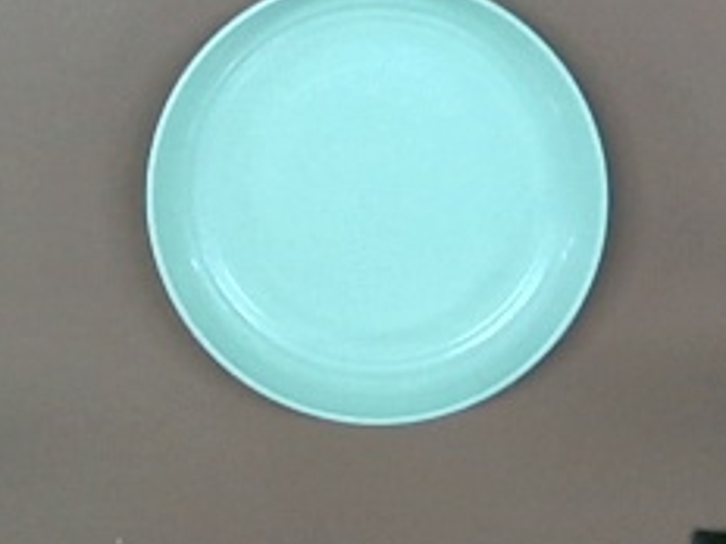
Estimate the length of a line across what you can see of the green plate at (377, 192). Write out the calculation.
Actual span: about 19.8 cm
Opposite edges: (148, 198), (605, 198)
Span in pixels = 605 - 148 = 457 px
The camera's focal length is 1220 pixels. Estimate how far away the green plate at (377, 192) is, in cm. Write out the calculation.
Depth = focal length * actual span / span in pixels = 1220 * 19.8 / 457 = 52.9 cm
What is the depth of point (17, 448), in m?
0.56
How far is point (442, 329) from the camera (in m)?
0.55
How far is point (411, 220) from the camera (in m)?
0.54
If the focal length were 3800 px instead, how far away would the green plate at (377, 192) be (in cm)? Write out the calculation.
Depth = focal length * actual span / span in pixels = 3800 * 19.8 / 457 = 164.6 cm
